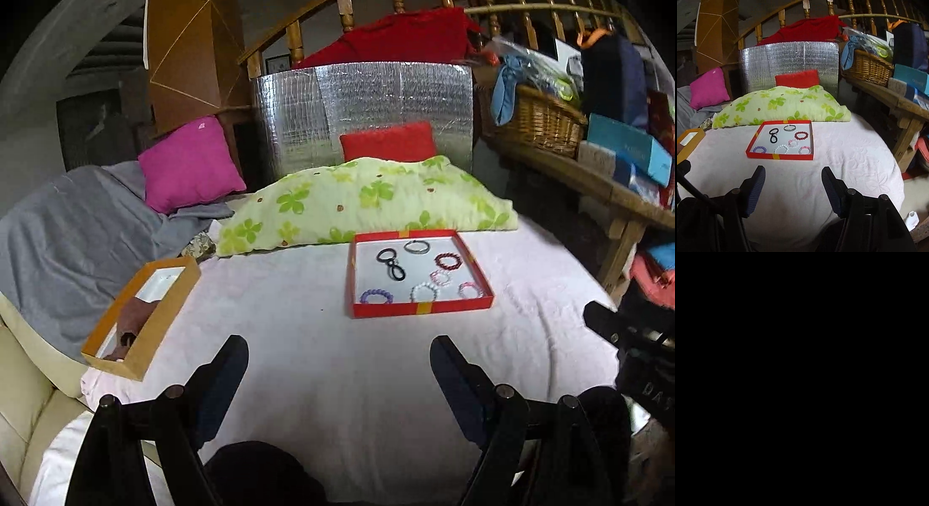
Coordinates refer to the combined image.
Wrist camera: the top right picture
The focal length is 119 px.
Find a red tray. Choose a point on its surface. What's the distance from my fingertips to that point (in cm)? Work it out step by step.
Where the fingertips would meet: pixel (793, 169), depth ≈ 12.9 cm
Red tray: pixel (779, 156), depth ≈ 43.4 cm
Ahead = object depth - fingertip depth = 43.4 - 12.9 = 30.5 cm
Right of the fingertips ≈ -4.8 cm
Down from the fingertips ≈ 3.7 cm
Straight-line distance = √(ahead² + right² + down²) = √(30.5² + (-4.8)² + 3.7²) = 31.1 cm
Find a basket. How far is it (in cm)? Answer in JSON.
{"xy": [868, 68], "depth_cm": 56.8}
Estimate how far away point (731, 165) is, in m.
0.429
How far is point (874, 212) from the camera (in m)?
0.053
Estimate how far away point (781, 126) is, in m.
0.638
